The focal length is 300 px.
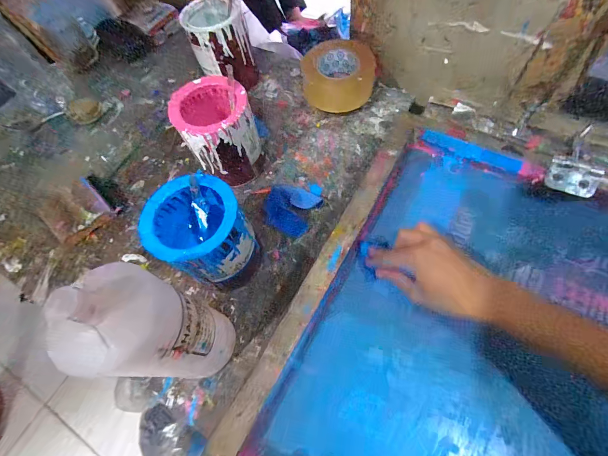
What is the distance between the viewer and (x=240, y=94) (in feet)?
1.414

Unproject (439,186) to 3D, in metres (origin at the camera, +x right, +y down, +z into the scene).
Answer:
(0.219, -0.066, 0.476)

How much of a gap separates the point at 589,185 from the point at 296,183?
41.9 centimetres

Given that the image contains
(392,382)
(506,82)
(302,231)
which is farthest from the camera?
(506,82)

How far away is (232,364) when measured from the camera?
399 millimetres

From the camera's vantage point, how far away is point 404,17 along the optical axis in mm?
534

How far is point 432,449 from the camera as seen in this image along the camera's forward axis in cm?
32.3

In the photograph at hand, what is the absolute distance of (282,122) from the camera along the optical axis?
1.890 feet

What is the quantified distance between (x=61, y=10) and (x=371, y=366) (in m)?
0.953

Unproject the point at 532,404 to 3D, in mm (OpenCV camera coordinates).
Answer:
(246, 189, 320)

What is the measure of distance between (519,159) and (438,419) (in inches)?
15.03

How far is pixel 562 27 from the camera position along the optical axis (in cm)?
43.5

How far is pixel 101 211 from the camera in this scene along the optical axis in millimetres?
508

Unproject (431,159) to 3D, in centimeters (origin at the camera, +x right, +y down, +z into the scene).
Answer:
(21.5, -11.5, 50.0)

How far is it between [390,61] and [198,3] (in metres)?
0.383

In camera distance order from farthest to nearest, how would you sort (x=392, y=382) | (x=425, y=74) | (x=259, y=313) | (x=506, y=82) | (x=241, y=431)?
(x=425, y=74), (x=506, y=82), (x=259, y=313), (x=392, y=382), (x=241, y=431)

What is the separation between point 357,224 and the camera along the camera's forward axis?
1.323 feet

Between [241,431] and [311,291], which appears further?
[311,291]

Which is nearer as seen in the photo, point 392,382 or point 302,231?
point 392,382

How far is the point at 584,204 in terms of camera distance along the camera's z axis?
1.357ft

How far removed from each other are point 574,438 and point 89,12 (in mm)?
1157

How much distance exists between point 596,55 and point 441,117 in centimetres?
26.0
